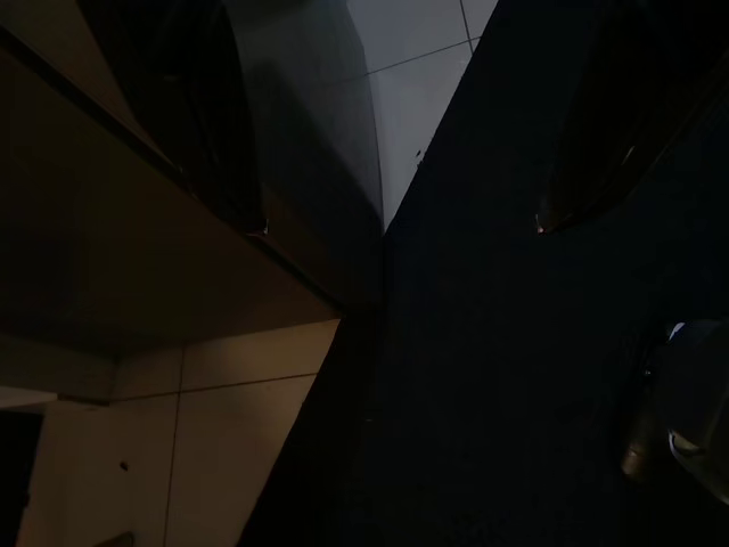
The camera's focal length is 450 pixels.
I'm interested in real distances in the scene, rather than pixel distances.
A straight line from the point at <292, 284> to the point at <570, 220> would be 546 mm long.
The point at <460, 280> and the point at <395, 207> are 233 mm apart.
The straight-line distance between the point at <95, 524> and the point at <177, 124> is 1022 mm.
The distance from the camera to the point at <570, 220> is 101 mm.
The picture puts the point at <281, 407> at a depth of 782 mm.
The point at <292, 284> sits 627 mm from the camera.
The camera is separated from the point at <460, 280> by 716 mm.
